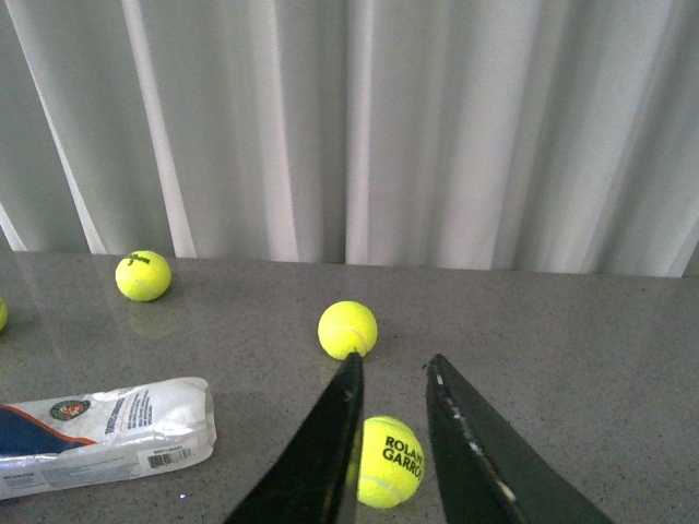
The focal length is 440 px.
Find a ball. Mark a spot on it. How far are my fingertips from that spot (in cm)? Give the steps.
Where the fingertips would meet: pixel (384, 364), depth ≈ 10.0 cm
Ball: pixel (347, 330), depth ≈ 47.0 cm
Ahead = object depth - fingertip depth = 47.0 - 10.0 = 37.0 cm
Right of the fingertips ≈ -1.0 cm
Down from the fingertips ≈ 4.5 cm
Total distance = sqrt(ahead^2 + right^2 + down^2) = sqrt(37.0^2 + (-1.0)^2 + 4.5^2) = 37.3 cm
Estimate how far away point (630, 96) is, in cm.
54.8
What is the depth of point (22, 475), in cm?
32.7
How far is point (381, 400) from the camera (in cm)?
45.4
